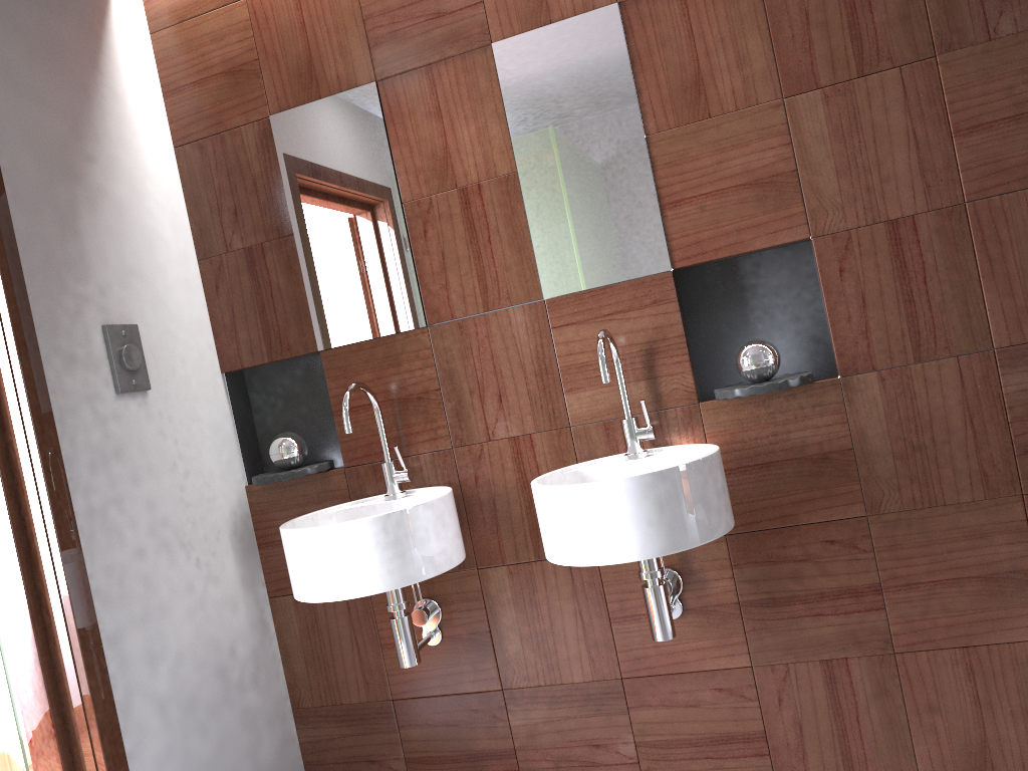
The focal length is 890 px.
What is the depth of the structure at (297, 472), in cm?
242.2
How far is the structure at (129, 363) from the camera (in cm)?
211.8
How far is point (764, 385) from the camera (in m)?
2.037
